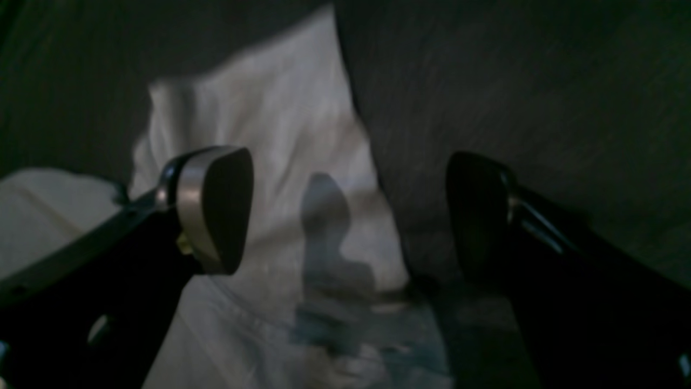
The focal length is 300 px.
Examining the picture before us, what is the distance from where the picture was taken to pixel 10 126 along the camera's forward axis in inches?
12.09

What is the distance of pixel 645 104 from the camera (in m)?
0.112

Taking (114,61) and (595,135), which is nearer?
(595,135)

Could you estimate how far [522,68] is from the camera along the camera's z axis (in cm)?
12.8

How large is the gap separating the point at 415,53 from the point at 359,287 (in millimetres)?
121

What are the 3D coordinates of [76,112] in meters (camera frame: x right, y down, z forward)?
(-0.237, -0.073, 0.257)

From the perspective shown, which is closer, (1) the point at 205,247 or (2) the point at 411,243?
(1) the point at 205,247

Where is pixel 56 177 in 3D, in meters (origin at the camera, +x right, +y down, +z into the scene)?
(-0.269, -0.016, 0.271)

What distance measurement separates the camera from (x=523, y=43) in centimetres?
12.7

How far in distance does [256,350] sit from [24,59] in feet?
1.225

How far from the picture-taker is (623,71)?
115mm

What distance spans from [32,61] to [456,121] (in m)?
0.403

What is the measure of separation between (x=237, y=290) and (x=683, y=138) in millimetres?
220

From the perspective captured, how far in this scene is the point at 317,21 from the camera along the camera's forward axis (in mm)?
163

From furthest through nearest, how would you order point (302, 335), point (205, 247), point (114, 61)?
point (114, 61) > point (302, 335) > point (205, 247)

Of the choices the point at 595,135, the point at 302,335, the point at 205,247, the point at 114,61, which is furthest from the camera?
the point at 114,61

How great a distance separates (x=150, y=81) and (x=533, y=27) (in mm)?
244

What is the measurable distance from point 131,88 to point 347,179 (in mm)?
196

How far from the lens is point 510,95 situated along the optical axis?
0.130 metres

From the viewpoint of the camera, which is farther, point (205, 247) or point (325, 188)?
point (325, 188)

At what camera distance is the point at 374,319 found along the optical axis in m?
0.154

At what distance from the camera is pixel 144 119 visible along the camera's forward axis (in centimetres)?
22.1

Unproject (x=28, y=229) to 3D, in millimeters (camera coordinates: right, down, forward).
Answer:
(-324, 35, 296)
